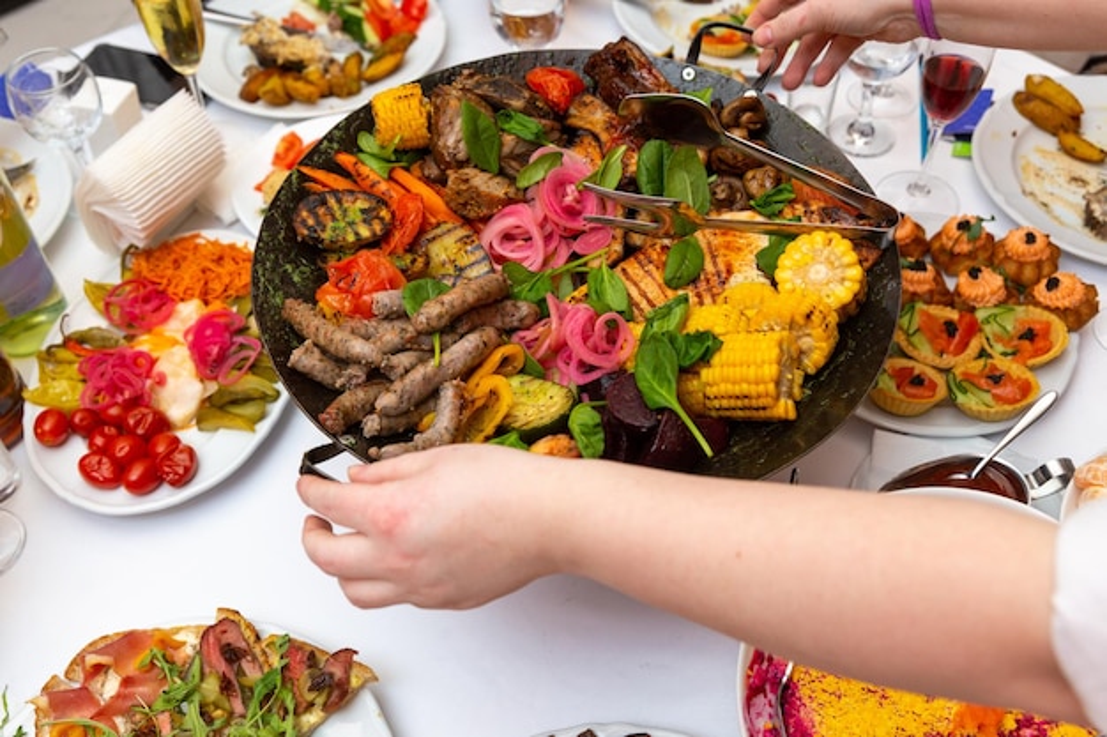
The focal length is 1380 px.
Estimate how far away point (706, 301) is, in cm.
102.8
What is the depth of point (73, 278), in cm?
121.6
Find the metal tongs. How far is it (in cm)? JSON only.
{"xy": [704, 136], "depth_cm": 109.5}
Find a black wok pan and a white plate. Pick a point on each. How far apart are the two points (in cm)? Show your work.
Black wok pan: at (747, 437), depth ≈ 95.7 cm
White plate: at (165, 495), depth ≈ 103.9 cm
Offset across the image ≈ 42.8 cm
Depth offset = 103.9 − 95.7 = 8.2 cm
Straight-line distance = √(offset across the image² + depth offset²) = √(42.8² + 8.2²) = 43.6 cm
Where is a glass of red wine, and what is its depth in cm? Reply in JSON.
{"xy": [939, 108], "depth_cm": 117.1}
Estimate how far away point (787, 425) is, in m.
0.951
